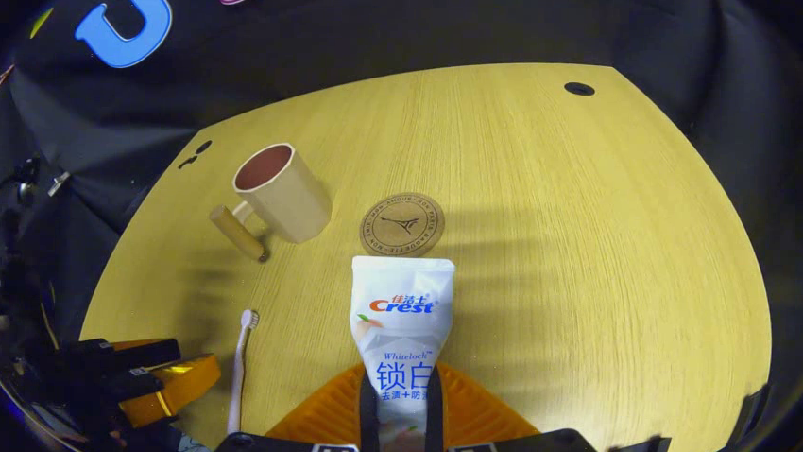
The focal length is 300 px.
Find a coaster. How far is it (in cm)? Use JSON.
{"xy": [406, 220], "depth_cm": 31.8}
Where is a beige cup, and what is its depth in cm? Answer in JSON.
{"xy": [280, 190], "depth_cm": 28.3}
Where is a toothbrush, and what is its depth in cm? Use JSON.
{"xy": [247, 315], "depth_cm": 28.7}
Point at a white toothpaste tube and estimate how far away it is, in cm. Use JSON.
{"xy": [401, 299], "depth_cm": 14.0}
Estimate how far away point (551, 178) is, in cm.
29.9
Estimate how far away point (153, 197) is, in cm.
59.5
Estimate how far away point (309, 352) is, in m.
0.254
